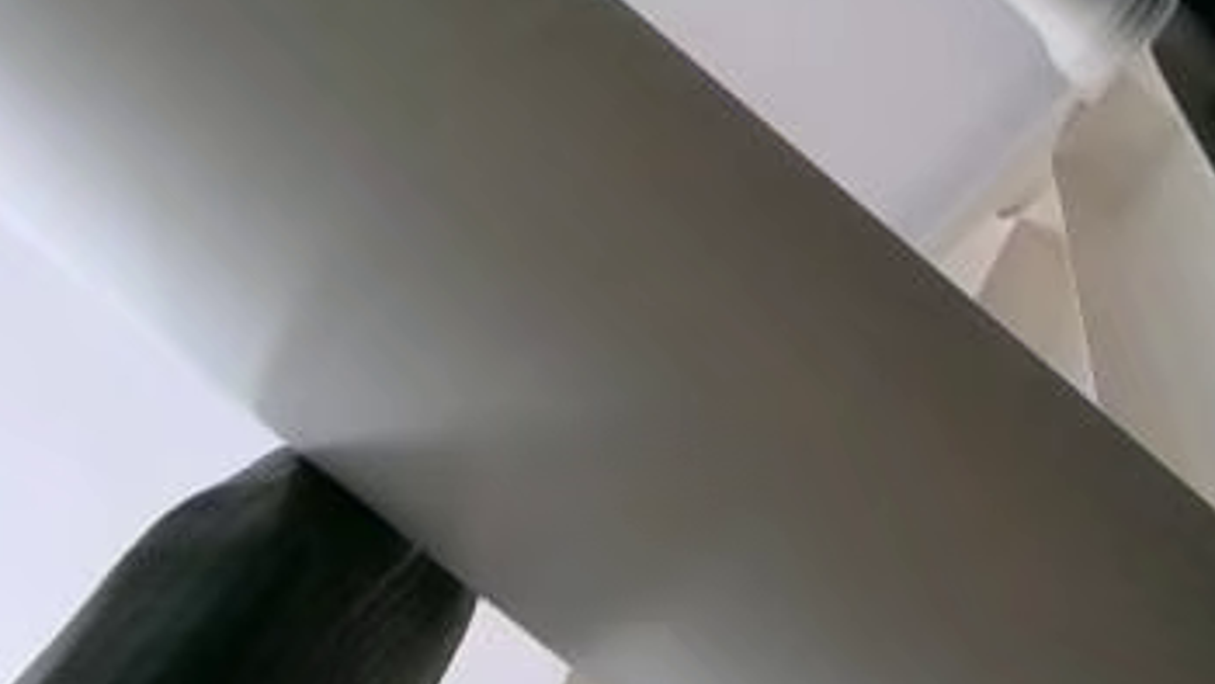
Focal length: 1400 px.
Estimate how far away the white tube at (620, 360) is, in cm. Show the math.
Physical size ≈ 3.2 cm
Edges: (459, 565), (785, 151)
Apparent size = √((785 − 459)² + (565 − 151)²) = 527 px
Distance from the camera = focal length × physical size / apparent size = 1400 × 3.2 / 527 = 8.5 cm
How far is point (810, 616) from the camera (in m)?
0.078
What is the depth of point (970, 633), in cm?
7.9
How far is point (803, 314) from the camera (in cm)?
8.0
